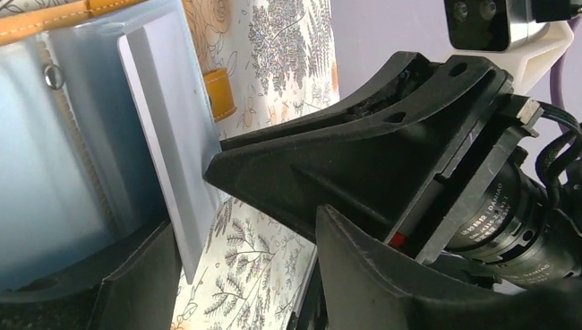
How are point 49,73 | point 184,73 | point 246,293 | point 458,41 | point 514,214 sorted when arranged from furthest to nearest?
point 246,293
point 458,41
point 514,214
point 184,73
point 49,73

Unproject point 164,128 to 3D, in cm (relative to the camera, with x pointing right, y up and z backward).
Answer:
(-4.2, 1.2, -12.4)

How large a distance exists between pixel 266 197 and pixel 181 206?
3.9 cm

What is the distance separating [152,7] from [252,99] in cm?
12.4

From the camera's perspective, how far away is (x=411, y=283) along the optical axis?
7.7 centimetres

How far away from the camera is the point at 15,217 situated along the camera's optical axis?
0.301ft

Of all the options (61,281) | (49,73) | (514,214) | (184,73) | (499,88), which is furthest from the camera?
(514,214)

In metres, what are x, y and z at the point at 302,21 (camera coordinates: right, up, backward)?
(0.010, 0.135, -0.366)

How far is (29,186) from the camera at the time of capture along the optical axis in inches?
3.75

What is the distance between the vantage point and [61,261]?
4.12 inches

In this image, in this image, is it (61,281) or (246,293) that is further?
(246,293)

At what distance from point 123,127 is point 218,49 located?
0.299 feet

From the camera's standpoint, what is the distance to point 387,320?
0.240ft

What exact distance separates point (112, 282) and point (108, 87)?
0.229 feet

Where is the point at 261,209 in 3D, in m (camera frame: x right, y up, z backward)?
(-0.013, -0.019, -0.163)

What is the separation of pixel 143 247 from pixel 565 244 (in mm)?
214

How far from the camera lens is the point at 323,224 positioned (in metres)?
0.14

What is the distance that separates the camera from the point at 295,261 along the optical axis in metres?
0.34

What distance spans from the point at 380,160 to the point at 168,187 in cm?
9.0

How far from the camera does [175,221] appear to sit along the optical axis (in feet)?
0.42

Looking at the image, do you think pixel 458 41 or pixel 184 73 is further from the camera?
pixel 458 41

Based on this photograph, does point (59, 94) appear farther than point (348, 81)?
No

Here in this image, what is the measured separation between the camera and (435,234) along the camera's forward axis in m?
0.17
